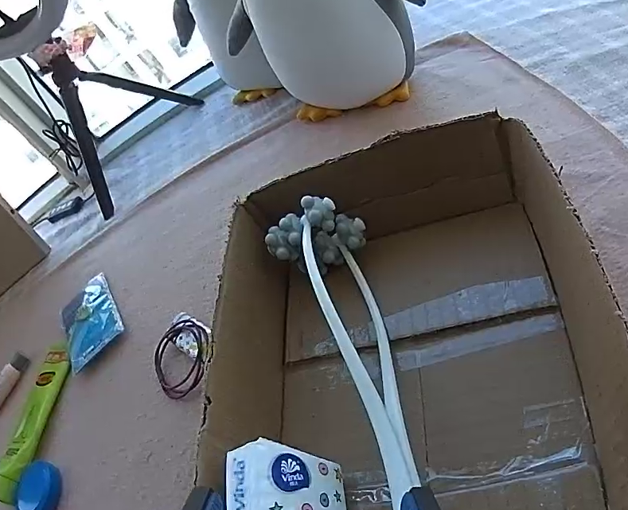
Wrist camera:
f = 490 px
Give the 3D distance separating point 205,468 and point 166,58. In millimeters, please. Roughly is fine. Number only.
573
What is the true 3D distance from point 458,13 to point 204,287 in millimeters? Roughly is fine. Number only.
414
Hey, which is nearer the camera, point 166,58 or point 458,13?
point 458,13
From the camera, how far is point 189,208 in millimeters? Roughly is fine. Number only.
446
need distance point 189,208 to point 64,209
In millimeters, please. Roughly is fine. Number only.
268
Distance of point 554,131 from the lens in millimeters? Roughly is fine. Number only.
314
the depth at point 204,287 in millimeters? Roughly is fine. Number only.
362
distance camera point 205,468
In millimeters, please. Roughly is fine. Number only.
188
